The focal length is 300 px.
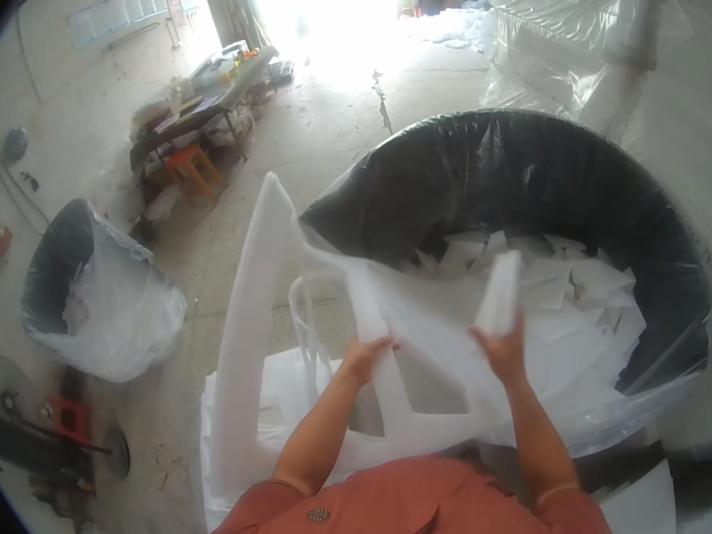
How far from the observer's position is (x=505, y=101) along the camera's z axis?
1.572 m

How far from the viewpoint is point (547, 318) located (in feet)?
2.369

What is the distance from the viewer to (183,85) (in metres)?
2.634

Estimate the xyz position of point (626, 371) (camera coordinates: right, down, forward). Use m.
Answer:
(0.849, 0.352, 0.610)

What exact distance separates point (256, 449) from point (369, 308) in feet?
1.232

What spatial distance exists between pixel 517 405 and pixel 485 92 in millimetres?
2102

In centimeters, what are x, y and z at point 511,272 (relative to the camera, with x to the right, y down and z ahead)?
(26.3, 1.0, 45.9)

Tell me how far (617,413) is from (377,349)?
23.59 inches

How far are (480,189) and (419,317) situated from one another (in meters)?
0.562

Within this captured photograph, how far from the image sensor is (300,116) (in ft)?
10.169

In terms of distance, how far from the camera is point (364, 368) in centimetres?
53.5

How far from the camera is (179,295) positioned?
1.880m

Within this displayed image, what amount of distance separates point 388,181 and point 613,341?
34.13 inches

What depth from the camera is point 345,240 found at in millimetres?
864

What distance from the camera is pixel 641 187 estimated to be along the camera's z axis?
21.78 inches

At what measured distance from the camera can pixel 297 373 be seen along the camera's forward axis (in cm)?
105.8

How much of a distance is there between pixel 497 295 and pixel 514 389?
0.164 metres

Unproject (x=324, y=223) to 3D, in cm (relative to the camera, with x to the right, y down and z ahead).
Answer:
(-8.6, -11.4, 78.4)
